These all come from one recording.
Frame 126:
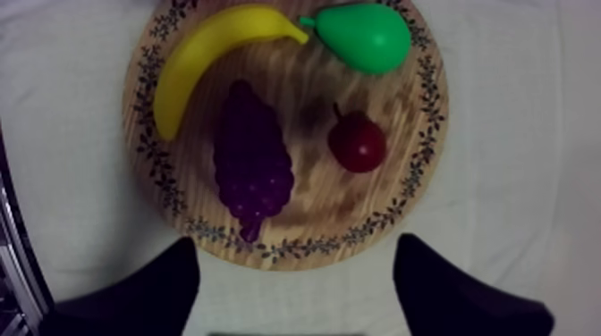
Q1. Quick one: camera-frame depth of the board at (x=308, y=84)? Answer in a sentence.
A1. It's 29.0 cm away.

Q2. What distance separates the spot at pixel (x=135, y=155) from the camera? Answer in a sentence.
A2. The spot at pixel (x=135, y=155) sits about 26.2 cm away.

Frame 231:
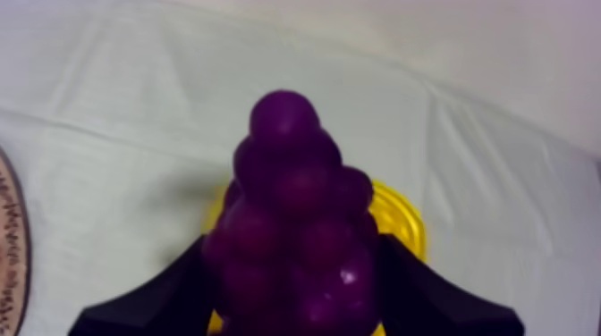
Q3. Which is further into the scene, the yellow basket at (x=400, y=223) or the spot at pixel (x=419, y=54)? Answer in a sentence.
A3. That's the spot at pixel (x=419, y=54).

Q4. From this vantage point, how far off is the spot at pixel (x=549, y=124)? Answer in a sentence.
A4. It's about 46.2 cm away.

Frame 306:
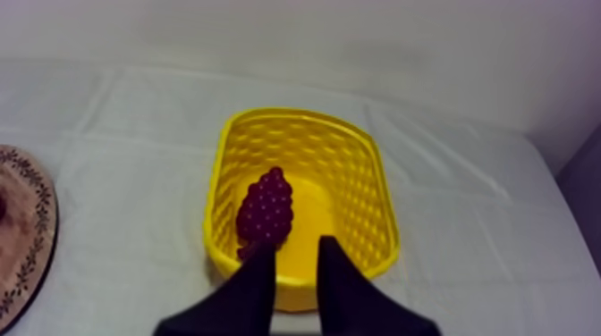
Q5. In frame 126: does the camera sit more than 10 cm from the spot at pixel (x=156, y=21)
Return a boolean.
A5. true

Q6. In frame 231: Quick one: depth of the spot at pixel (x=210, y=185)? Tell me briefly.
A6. Somewhere near 34.3 cm.

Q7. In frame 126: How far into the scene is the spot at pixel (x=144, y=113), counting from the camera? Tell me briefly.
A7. Estimated at 25.8 cm.

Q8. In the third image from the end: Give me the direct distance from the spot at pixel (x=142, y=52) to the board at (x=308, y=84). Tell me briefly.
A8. ~14.3 cm

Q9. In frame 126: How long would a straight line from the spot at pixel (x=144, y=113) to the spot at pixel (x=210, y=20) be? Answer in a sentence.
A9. It's about 9.2 cm.

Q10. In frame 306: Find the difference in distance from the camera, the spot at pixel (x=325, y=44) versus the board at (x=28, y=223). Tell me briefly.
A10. Roughly 24.5 cm farther from the camera.

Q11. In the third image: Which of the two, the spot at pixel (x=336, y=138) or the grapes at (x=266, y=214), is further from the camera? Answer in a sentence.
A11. That would be the spot at pixel (x=336, y=138).

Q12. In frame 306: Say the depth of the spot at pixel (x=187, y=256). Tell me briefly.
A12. Depth: 35.9 cm.

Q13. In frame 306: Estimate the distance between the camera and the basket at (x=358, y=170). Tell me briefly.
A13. 41.2 cm from the camera.

